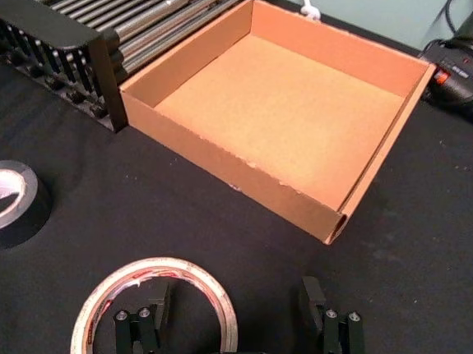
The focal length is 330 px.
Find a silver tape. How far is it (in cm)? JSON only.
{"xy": [22, 214], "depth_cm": 20.9}
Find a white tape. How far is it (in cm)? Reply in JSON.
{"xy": [153, 269], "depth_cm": 21.0}
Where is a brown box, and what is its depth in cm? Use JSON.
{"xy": [223, 164], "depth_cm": 23.8}
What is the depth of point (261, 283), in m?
0.209
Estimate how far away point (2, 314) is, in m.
0.195
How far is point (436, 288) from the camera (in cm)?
21.0
